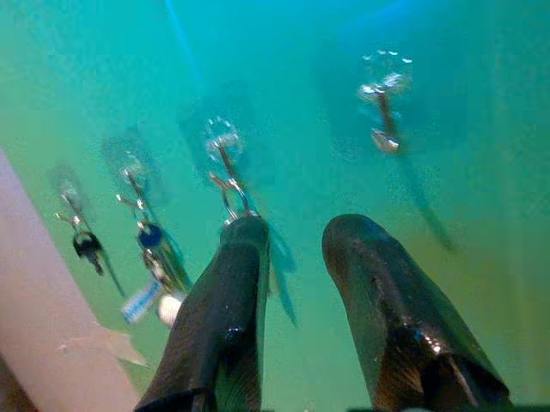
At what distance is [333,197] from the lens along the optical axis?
0.163 metres

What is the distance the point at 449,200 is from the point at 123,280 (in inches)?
11.31

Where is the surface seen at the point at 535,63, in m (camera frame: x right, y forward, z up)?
(0.080, 0.106, 0.043)

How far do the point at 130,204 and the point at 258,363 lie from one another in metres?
0.222

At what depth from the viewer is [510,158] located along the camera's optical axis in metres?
0.119

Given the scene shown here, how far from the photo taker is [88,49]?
216mm

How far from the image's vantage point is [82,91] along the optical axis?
0.774 ft

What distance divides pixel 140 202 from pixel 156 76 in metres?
0.096

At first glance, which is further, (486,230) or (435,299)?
(486,230)

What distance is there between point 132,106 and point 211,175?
70 millimetres

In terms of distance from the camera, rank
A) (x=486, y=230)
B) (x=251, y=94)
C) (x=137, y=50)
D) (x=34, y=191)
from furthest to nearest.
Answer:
1. (x=34, y=191)
2. (x=137, y=50)
3. (x=251, y=94)
4. (x=486, y=230)

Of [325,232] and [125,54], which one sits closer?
[325,232]

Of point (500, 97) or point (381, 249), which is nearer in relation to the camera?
point (381, 249)

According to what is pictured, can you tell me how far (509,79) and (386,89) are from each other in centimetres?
3.9

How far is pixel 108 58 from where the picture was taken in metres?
0.209

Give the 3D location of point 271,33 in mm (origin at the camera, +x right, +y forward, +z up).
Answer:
(-2, 147, 72)

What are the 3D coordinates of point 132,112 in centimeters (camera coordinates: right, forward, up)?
(-9.0, 21.7, 5.6)

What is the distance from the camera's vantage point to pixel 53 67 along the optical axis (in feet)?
0.796

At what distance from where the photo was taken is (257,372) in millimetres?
68

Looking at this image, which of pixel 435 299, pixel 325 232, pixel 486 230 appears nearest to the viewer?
pixel 435 299

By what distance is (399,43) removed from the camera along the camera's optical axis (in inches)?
4.79

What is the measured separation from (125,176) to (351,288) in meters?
0.211

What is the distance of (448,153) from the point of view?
0.421ft
